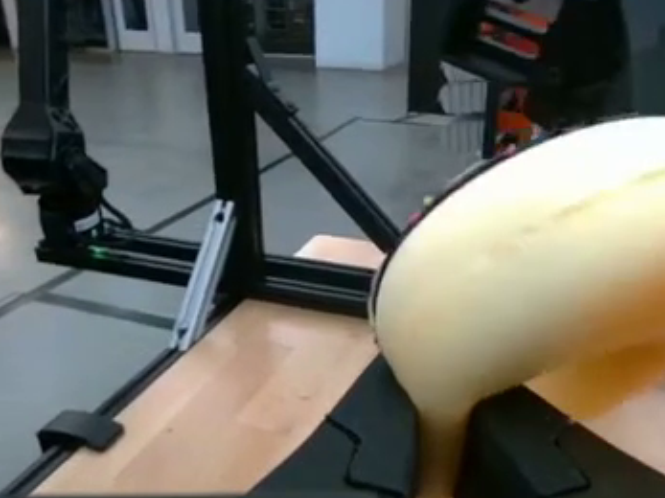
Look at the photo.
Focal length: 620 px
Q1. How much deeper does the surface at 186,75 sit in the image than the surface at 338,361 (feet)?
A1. The surface at 186,75 is 16.0 feet farther back.

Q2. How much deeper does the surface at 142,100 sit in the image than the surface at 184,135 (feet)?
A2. The surface at 142,100 is 2.7 feet farther back.

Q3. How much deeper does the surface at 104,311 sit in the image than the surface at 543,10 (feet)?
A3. The surface at 104,311 is 7.0 feet farther back.

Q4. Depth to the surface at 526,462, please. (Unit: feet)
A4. It's about 0.2 feet away.

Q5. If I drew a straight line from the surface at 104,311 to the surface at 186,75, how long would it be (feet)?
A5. The distance is about 11.7 feet.

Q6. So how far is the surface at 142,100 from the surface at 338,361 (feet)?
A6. It comes to 16.1 feet.

